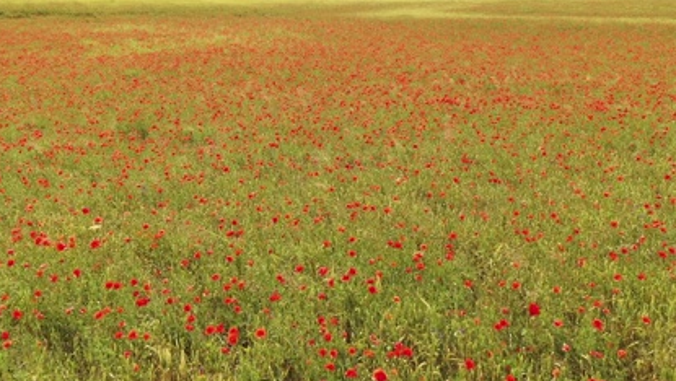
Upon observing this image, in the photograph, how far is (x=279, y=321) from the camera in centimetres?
410

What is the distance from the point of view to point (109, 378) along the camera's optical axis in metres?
3.76

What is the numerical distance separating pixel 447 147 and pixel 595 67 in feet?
29.6

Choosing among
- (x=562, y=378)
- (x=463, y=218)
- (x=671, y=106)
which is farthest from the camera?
(x=671, y=106)

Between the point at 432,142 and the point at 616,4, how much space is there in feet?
123

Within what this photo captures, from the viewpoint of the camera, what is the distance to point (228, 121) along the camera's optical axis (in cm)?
1033

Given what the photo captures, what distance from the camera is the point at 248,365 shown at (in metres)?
3.65

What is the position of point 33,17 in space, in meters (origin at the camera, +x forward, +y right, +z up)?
(33.92, -18.05, 10.27)

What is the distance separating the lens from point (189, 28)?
28.2 metres

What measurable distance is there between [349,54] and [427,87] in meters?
6.11

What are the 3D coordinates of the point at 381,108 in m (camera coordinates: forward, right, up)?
(11.04, 0.82, 1.54)

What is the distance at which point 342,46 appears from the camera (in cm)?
2087

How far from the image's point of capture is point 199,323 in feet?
13.9

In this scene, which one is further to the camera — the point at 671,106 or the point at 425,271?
the point at 671,106

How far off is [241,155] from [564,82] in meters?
8.30

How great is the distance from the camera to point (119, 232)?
569cm

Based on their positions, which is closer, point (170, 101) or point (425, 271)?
point (425, 271)

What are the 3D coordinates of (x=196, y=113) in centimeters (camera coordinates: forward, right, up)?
(1104, -268, 146)

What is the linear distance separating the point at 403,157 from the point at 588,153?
7.98 ft

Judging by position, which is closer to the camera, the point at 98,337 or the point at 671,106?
the point at 98,337

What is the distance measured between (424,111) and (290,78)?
16.2 feet

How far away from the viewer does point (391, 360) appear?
382cm

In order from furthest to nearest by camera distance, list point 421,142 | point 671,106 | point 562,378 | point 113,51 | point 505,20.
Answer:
point 505,20, point 113,51, point 671,106, point 421,142, point 562,378
